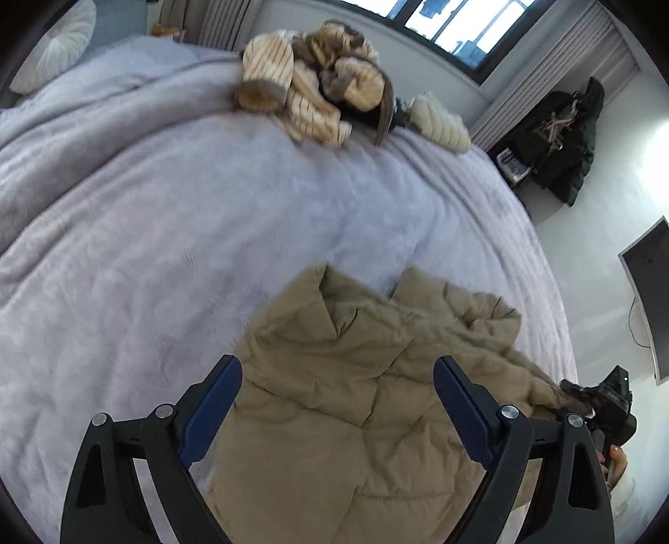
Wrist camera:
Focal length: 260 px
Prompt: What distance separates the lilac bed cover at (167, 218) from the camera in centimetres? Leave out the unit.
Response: 27.4

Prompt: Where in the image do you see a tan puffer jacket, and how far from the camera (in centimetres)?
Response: (376, 376), 23.6cm

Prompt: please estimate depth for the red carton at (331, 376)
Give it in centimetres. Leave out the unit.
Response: Not in the image.

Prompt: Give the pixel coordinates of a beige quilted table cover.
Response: Not visible.

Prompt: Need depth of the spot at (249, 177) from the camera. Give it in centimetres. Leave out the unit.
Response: 36.1

